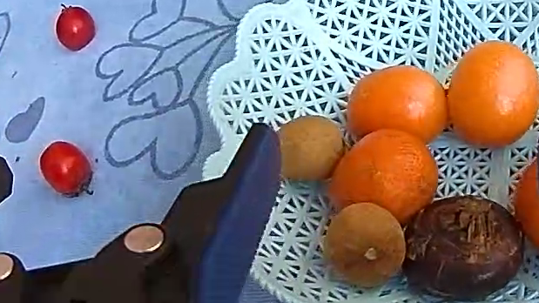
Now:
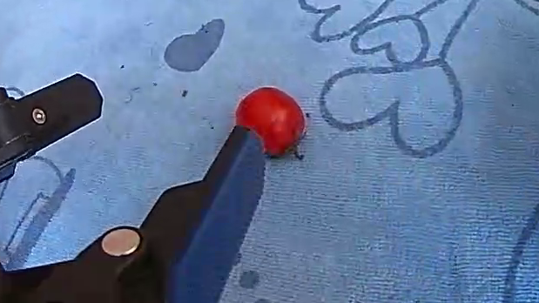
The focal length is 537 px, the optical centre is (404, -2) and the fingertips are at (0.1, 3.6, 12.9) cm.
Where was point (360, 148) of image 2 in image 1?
[130, 179]
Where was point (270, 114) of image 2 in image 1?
[61, 163]
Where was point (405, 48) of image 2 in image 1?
[165, 95]
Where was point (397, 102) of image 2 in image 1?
[156, 139]
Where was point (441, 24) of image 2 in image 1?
[193, 70]
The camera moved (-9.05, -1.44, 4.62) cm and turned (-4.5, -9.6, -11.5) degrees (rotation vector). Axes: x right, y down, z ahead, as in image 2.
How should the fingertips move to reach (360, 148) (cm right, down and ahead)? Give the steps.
Same point in image 1: (130, 179)
Lens distortion: too large to triangulate
Depth ≈ 20.8 cm
Right of the camera ≈ -1.8 cm
Down from the camera ≈ 6.0 cm
From the fingertips = (right, down, depth) − fingertips = (-1.8, 6.0, 20.8) − (0.1, 3.6, 12.9) = (-1.9, 2.4, 7.9) cm
Is that point where the fingertips would close? no
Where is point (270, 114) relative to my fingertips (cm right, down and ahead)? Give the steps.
Same point in image 1: (61, 163)
Lens distortion: too large to triangulate
Depth ≈ 19.8 cm
Right of the camera ≈ -5.1 cm
Down from the camera ≈ 4.5 cm
From the fingertips = (right, down, depth) − fingertips = (-5.1, 4.5, 19.8) − (0.1, 3.6, 12.9) = (-5.2, 0.9, 6.9) cm
Is that point where the fingertips would close? no
